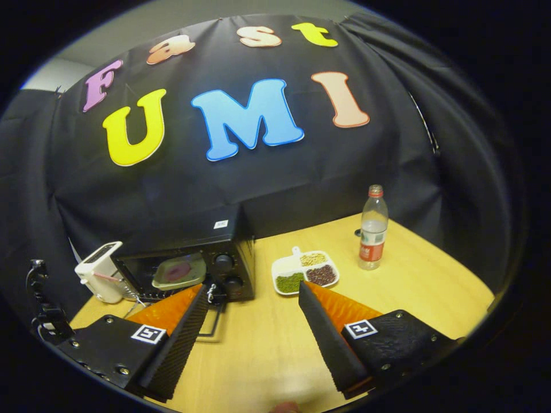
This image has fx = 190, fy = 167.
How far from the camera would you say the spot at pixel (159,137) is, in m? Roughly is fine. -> 0.47 m
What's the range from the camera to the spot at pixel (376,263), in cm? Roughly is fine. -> 36 cm
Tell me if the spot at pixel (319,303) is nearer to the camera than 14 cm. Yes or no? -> yes
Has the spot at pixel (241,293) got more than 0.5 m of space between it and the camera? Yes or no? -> no
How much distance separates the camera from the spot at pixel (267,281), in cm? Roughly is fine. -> 43 cm
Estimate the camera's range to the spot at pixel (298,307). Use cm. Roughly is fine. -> 32 cm
